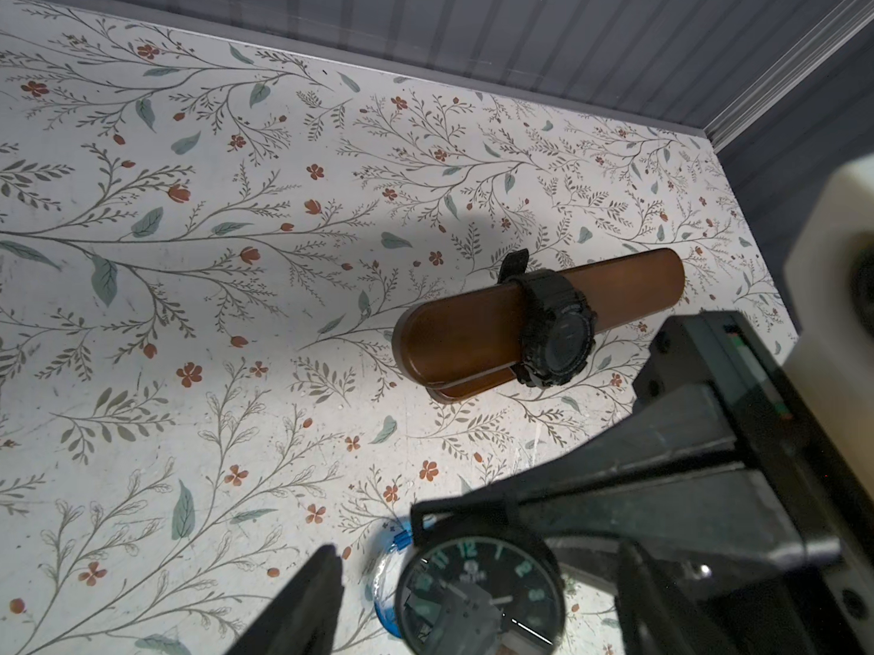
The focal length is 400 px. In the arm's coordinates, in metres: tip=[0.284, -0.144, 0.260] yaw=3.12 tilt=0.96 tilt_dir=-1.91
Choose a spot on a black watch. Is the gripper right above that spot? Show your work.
Black watch: at (556, 333)
Going straight down, the gripper lands at: (471, 562)
Offset right in the picture ≈ 0.086 m
Offset up in the picture ≈ 0.103 m
Picture right, in the arm's axes = (cos(yaw), sin(yaw)) = (cos(3.12), sin(3.12)) = (-1.000, 0.022)
Picture up, in the arm's axes = (-sin(yaw), cos(yaw)) = (-0.022, -1.000)
Move = offset right × picture right + offset up × picture up = 0.086 × (-1.000, 0.022) + 0.103 × (-0.022, -1.000) = (-0.088, -0.101) m
Target = tip + move = (0.284, -0.144) + (-0.088, -0.101) = (0.196, -0.245) m
Length of the move = √((-0.088)² + (-0.101)²) = 0.134 m
Lined up (within 0.02 m)? 0.134 ≥ 0.02, so no
